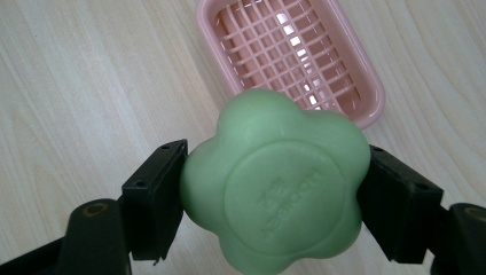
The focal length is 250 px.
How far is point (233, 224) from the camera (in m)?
0.073
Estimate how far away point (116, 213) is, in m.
0.062
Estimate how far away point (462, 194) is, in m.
0.188
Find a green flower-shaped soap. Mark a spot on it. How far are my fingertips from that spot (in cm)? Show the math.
Where the fingertips would meet: at (262, 151), depth ≈ 11.2 cm
Green flower-shaped soap: at (274, 174), depth ≈ 7.0 cm
Forward = object depth - fingertip depth = 7.0 - 11.2 = -4.2 cm
Right of the fingertips ≈ 0.0 cm
Down from the fingertips ≈ 0.4 cm
Total distance = sqrt(forward^2 + right^2 + down^2) = sqrt((-4.2)^2 + 0.0^2 + 0.4^2) = 4.2 cm
